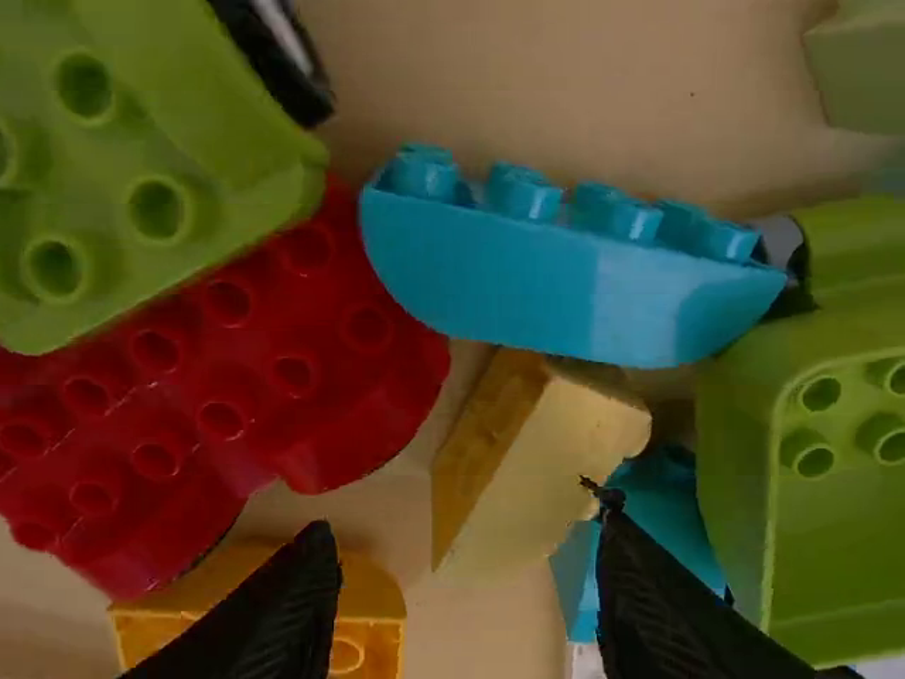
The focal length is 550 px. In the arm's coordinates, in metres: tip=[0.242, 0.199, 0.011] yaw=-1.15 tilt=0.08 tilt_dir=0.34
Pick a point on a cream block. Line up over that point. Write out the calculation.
Cream block: pixel (545, 460)
Where the gripper would land: (467, 521)
Offset right in the picture ≈ 0.013 m
Offset up in the picture ≈ 0.013 m
Picture right, in the arm's axes = (cos(yaw), sin(yaw)) = (cos(-1.15), sin(-1.15)) = (0.408, -0.913)
Picture up, in the arm's axes = (-sin(yaw), cos(yaw)) = (0.913, 0.408)
Move = offset right × picture right + offset up × picture up = 0.013 × (0.408, -0.913) + 0.013 × (0.913, 0.408) = (0.017, -0.007) m
New position = tip + move = (0.242, 0.199) + (0.017, -0.007) = (0.259, 0.192) m
Length of the move = √(0.017² + (-0.007)²) = 0.018 m
Lined up to begin with (within 0.02 m)? 0.018 < 0.02, so yes
